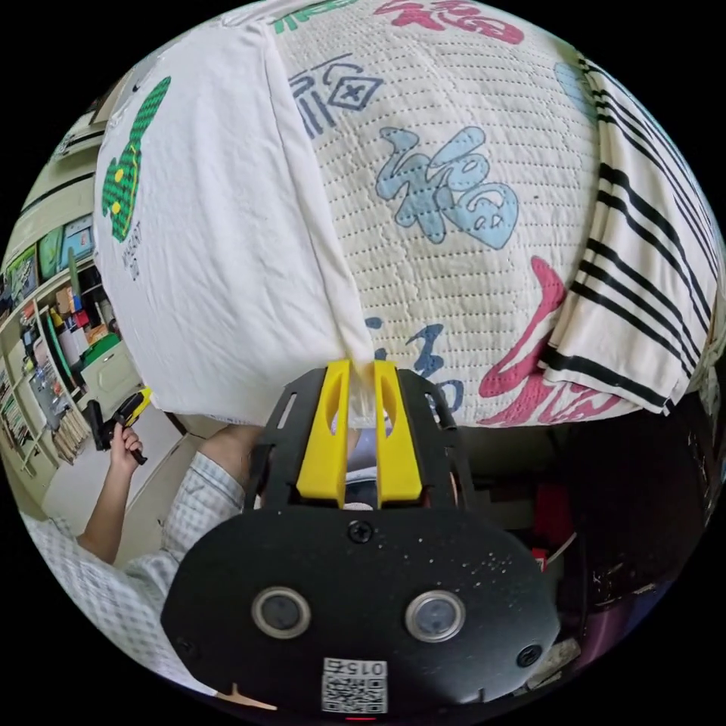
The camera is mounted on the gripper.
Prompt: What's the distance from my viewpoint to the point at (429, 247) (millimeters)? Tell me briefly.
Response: 133 mm.

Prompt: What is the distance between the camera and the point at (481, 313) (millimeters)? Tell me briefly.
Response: 147 mm from the camera.

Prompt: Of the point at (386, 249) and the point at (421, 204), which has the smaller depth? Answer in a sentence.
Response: The point at (421, 204) is in front.

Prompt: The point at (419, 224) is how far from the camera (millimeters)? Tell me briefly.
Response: Close to 126 mm.

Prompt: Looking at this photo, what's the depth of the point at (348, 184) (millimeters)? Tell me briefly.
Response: 124 mm.

